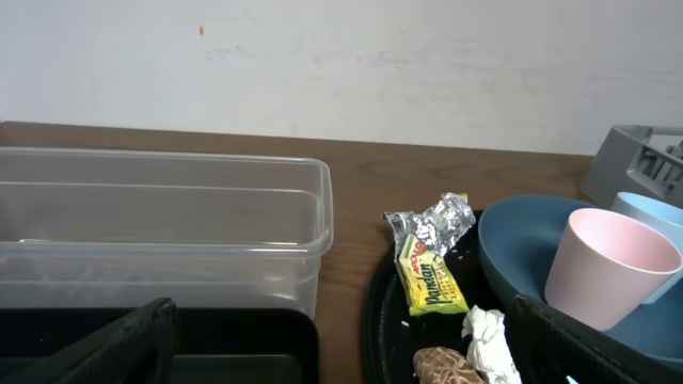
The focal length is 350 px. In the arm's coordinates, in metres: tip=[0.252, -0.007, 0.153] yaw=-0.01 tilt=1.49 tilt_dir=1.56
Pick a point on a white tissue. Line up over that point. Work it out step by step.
White tissue: at (489, 357)
Spot straight below the gripper: below the picture
Error right in the picture ≈ 0.107 m
Error up in the picture ≈ 0.073 m
Picture right, in the arm's axes = (cos(yaw), sin(yaw)) = (cos(-0.01), sin(-0.01)) = (1.000, -0.010)
Picture up, in the arm's axes = (-sin(yaw), cos(yaw)) = (0.010, 1.000)
Move = error right × picture right + error up × picture up = 0.107 × (1.000, -0.010) + 0.073 × (0.010, 1.000) = (0.108, 0.072) m
Goal = tip + move = (0.252, -0.007) + (0.108, 0.072) = (0.360, 0.065) m
Distance to move = √(0.108² + 0.072²) = 0.130 m
Lined up before moving (within 0.02 m)? 0.130 ≥ 0.02, so no
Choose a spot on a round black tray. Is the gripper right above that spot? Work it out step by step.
Round black tray: at (397, 334)
Spot straight below the gripper: below the picture
Error right in the picture ≈ 0.059 m
Error up in the picture ≈ 0.116 m
Picture right, in the arm's axes = (cos(yaw), sin(yaw)) = (cos(-0.01), sin(-0.01)) = (1.000, -0.010)
Picture up, in the arm's axes = (-sin(yaw), cos(yaw)) = (0.010, 1.000)
Move = error right × picture right + error up × picture up = 0.059 × (1.000, -0.010) + 0.116 × (0.010, 1.000) = (0.060, 0.115) m
Goal = tip + move = (0.252, -0.007) + (0.060, 0.115) = (0.312, 0.108) m
Distance to move = √(0.060² + 0.115²) = 0.130 m
Lined up (within 0.02 m)? 0.130 ≥ 0.02, so no
